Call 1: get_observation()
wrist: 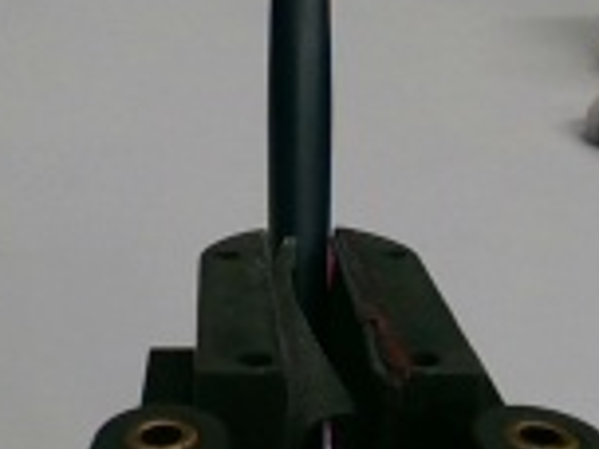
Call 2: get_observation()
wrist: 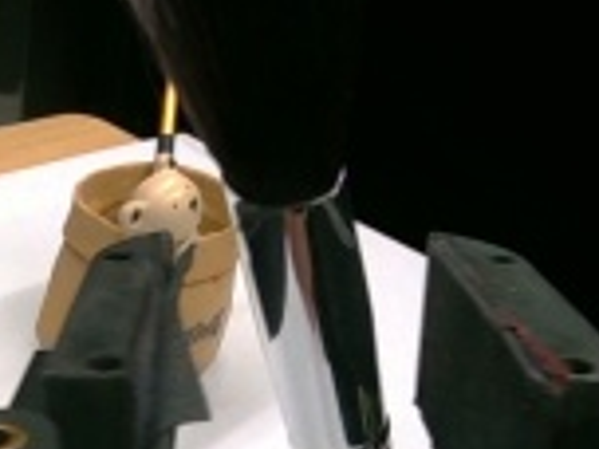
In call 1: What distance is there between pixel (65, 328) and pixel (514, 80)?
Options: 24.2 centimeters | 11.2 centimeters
24.2 centimeters
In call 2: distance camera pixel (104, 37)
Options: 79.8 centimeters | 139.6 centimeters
139.6 centimeters
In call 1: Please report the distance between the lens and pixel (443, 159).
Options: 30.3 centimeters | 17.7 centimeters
30.3 centimeters
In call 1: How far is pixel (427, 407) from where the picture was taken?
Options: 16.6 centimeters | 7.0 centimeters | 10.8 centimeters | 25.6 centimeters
7.0 centimeters
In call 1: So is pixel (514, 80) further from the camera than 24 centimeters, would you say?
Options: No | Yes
Yes
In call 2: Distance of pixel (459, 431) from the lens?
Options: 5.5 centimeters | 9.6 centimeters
9.6 centimeters
